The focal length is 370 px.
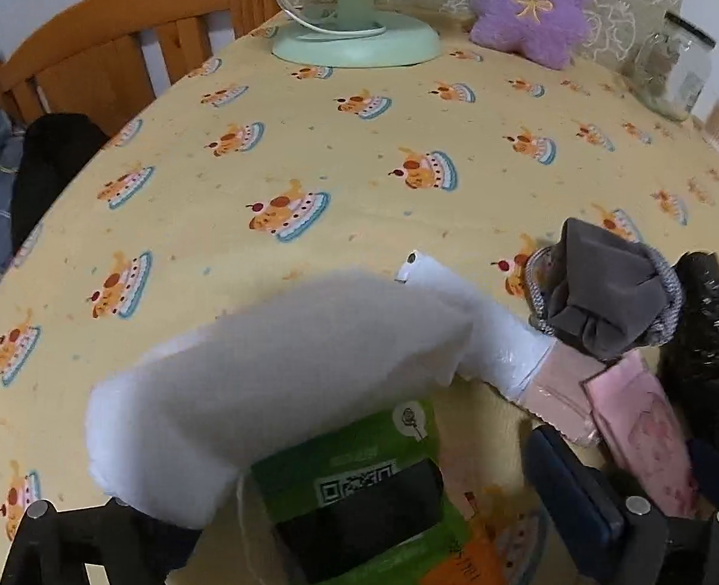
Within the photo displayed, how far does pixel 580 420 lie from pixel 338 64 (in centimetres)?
31.0

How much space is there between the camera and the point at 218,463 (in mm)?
72

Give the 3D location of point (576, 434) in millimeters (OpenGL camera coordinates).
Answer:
(70, -45, -97)

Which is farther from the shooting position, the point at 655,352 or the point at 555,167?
the point at 555,167

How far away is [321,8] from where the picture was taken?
29.6 centimetres

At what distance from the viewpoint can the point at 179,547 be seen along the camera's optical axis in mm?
65

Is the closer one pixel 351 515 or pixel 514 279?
pixel 351 515

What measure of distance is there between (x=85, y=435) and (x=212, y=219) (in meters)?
0.114

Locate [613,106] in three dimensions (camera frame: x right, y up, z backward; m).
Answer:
(0.258, 0.202, -0.278)

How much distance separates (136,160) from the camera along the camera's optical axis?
20.1 centimetres

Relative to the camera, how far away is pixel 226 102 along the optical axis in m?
0.239

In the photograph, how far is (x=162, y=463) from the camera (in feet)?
0.214

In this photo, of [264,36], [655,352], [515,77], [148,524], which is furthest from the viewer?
[264,36]

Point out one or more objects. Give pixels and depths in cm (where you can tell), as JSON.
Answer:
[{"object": "white mask", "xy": [271, 382]}, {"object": "green pouch", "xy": [378, 507], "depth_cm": 7.8}, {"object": "table", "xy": [318, 155], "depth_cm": 19.4}]

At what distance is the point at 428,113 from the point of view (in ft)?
0.738

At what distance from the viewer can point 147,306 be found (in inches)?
5.45

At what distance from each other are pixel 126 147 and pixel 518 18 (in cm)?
39.0

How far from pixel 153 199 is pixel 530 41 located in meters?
0.394
